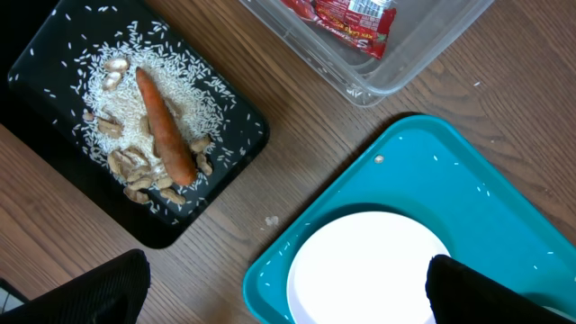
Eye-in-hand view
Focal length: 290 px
Report the depth value at the black tray at (236, 135). Give it in m. No need to be exact.
0.32
Report the depth value at point (31, 49). Give it in m. No need to be exact.
0.31
Report the depth value at point (406, 166). Give it in m. No need to be exact.
0.32
Report the depth value at point (78, 75). Give it in m. No need to be exact.
0.31
Report the depth value at point (288, 299). Give it in m. No need to be exact.
0.33
Report the depth value at point (369, 169). Give it in m. No need to be exact.
0.32
From the camera, how far is point (387, 175)? Give it in m. No need to be exact.
0.32
How far do you reckon the black tray at (236, 135) is from point (387, 175)? Give it in m. No need to be exact.
0.17
